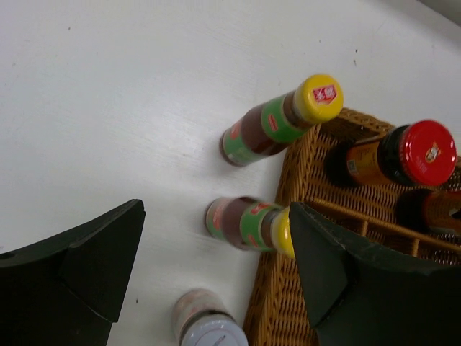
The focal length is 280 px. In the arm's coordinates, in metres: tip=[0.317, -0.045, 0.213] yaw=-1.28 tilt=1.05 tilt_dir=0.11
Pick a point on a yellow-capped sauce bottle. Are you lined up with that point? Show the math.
Yellow-capped sauce bottle: pixel (276, 122)
Where the gripper would land if it went straight down: (170, 210)
Error right in the image ≈ 0.066 m
Error up in the image ≈ 0.070 m
Image right, in the arm's axes = (cos(yaw), sin(yaw)) = (cos(-1.28), sin(-1.28)) = (0.287, -0.958)
Image up, in the arm's axes = (-sin(yaw), cos(yaw)) = (0.958, 0.287)
Move = error right × image right + error up × image up = 0.066 × (0.287, -0.958) + 0.070 × (0.958, 0.287) = (0.086, -0.043) m
Target = tip + move = (0.317, -0.045) + (0.086, -0.043) = (0.403, -0.088) m
Length of the move = √(0.086² + (-0.043)²) = 0.096 m
Lined up (within 0.02 m)? 0.096 ≥ 0.02, so no
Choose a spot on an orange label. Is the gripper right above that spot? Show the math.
Orange label: pixel (364, 169)
Where the gripper would land if it went straight down: (170, 210)
Error right in the image ≈ 0.210 m
Error up in the image ≈ 0.048 m
Image right, in the arm's axes = (cos(yaw), sin(yaw)) = (cos(-1.28), sin(-1.28)) = (0.287, -0.958)
Image up, in the arm's axes = (-sin(yaw), cos(yaw)) = (0.958, 0.287)
Move = error right × image right + error up × image up = 0.210 × (0.287, -0.958) + 0.048 × (0.958, 0.287) = (0.106, -0.187) m
Target = tip + move = (0.317, -0.045) + (0.106, -0.187) = (0.423, -0.232) m
Length of the move = √(0.106² + (-0.187)²) = 0.215 m
Lined up (within 0.02 m)? 0.215 ≥ 0.02, so no
